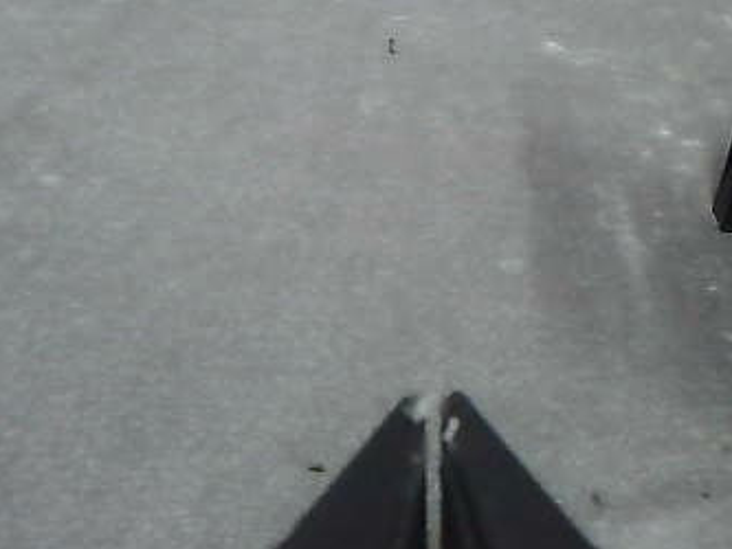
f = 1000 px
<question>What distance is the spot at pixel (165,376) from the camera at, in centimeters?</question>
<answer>29.5 cm</answer>
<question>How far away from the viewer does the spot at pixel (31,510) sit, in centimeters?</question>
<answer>25.9 cm</answer>
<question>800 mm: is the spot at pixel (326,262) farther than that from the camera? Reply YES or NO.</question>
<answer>NO</answer>
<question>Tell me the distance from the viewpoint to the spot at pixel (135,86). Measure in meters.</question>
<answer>0.425 m</answer>
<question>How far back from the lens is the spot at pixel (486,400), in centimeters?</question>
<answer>28.8 cm</answer>
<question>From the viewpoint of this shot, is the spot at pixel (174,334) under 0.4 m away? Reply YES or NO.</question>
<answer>YES</answer>
